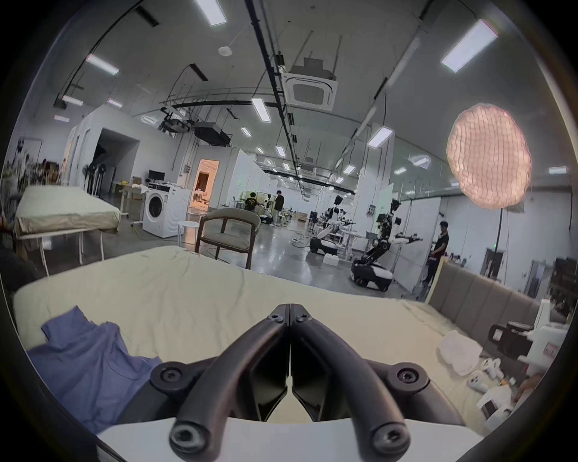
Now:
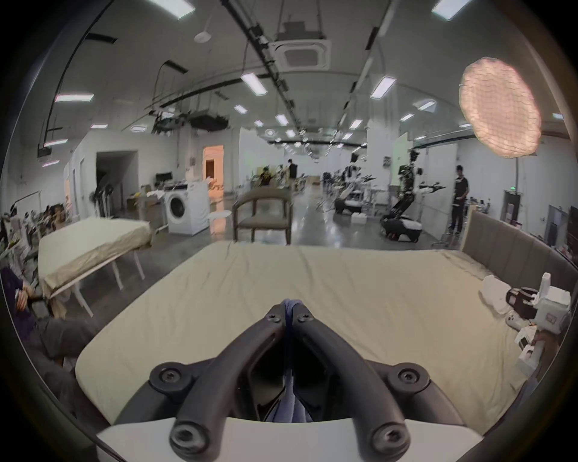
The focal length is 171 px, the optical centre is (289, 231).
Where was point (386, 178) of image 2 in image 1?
[367, 226]
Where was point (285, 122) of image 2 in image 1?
[283, 154]
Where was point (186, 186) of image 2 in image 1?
[169, 188]
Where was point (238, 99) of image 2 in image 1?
[245, 121]
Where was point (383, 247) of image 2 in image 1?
[347, 292]
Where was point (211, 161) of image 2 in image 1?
[206, 175]
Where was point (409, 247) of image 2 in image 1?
[374, 294]
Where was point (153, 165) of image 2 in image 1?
[150, 161]
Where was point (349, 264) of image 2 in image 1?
[287, 296]
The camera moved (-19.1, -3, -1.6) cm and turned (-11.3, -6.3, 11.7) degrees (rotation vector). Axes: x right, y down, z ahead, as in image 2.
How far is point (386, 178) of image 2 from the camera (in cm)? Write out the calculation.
In image 1: (367, 226)
Lens distortion: too large to triangulate
Depth by eye ≈ 527.2 cm
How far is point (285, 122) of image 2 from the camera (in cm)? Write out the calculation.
In image 1: (283, 154)
Lens distortion: too large to triangulate
Depth by eye ≈ 686.5 cm
